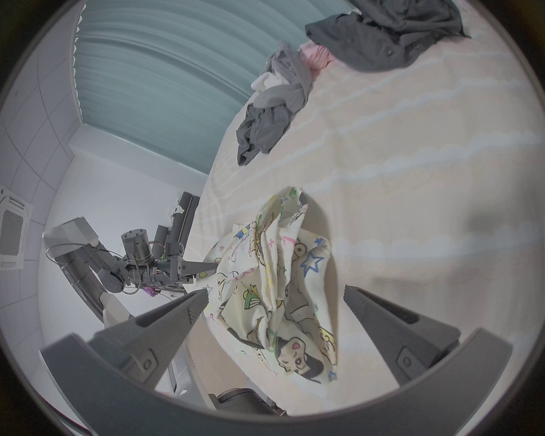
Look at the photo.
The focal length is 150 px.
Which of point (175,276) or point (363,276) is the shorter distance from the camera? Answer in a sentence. Between point (363,276) and point (175,276), the nearer to the camera turns out to be point (363,276).
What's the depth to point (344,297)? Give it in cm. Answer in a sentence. From the lens, point (344,297) is about 9.1 centimeters away.
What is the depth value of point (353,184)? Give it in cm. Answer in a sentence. Measured from the camera, point (353,184) is 14.1 centimeters away.
